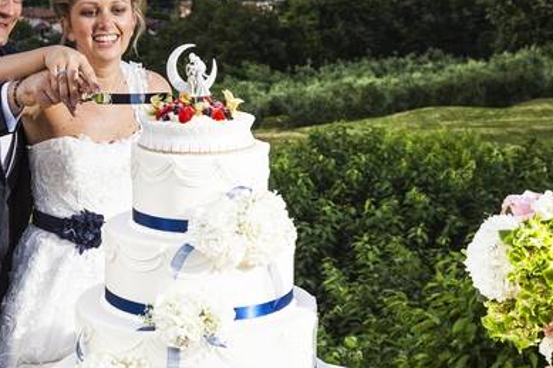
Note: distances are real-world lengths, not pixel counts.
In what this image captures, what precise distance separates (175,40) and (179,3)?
63 centimetres

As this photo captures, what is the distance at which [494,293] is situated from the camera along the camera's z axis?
3.25 m

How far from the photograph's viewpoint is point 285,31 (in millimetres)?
12501

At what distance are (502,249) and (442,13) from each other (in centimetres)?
949

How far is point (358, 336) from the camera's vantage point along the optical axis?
6435 mm

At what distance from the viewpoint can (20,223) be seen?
430 centimetres

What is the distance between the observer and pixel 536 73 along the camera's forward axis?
11432 millimetres

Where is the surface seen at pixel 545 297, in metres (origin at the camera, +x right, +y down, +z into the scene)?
(0.70, 0.29, 3.16)

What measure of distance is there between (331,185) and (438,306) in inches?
94.7

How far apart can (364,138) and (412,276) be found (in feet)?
6.07

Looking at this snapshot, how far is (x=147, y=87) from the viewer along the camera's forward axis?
445cm

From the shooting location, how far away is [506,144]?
10.0 m

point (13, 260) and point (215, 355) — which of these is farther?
point (13, 260)

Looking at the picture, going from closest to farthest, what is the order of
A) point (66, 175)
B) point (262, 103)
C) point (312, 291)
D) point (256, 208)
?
point (256, 208)
point (66, 175)
point (312, 291)
point (262, 103)

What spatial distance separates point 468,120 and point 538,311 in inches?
306

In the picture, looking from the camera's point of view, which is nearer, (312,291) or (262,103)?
(312,291)

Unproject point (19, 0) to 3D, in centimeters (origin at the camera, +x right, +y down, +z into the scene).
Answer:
(-90, -64, 409)

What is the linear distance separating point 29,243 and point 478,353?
2.17m

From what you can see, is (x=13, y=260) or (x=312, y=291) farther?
(x=312, y=291)

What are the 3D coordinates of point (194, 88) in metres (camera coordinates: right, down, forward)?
(-0.23, -0.26, 3.29)

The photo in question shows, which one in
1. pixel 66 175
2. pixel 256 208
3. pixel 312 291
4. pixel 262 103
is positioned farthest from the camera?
pixel 262 103

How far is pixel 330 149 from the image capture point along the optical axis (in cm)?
821

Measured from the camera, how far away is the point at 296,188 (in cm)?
760
